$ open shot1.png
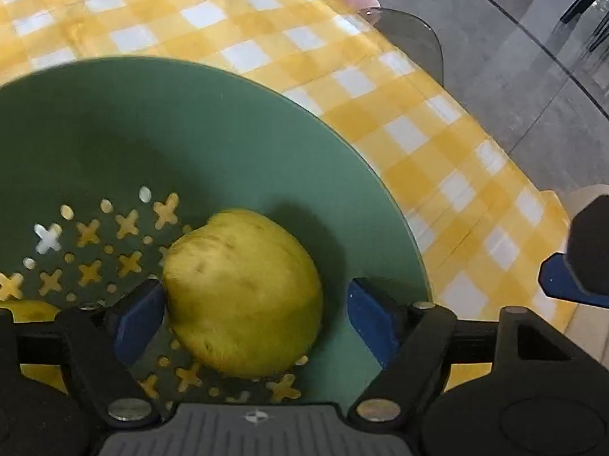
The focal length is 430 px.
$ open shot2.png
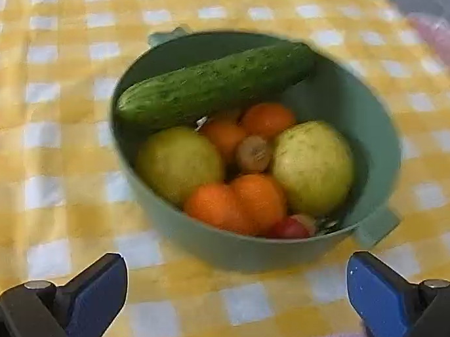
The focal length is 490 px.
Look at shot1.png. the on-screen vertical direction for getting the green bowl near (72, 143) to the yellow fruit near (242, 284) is down
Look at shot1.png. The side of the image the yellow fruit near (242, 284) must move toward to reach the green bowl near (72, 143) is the left.
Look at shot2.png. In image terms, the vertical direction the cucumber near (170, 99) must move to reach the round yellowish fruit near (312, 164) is down.
